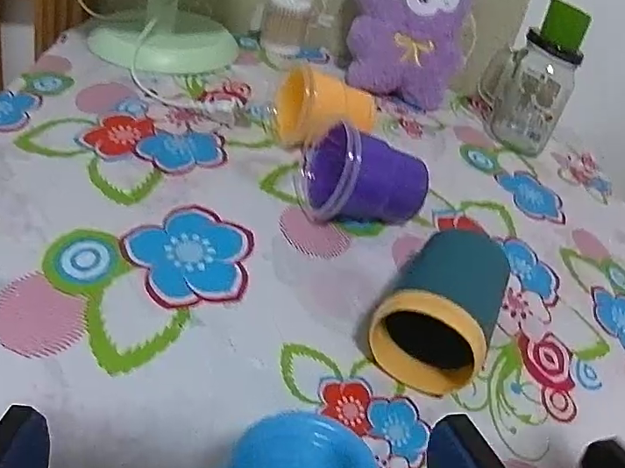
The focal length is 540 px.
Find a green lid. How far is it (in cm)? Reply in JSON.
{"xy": [565, 24], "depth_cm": 46.3}
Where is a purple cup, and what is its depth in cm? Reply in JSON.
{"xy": [361, 181], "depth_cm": 35.5}
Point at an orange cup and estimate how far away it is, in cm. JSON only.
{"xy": [322, 102], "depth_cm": 42.0}
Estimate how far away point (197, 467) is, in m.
0.242
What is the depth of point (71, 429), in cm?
24.4
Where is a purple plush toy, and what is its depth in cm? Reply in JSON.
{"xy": [409, 15], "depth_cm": 52.8}
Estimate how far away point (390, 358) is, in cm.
30.3
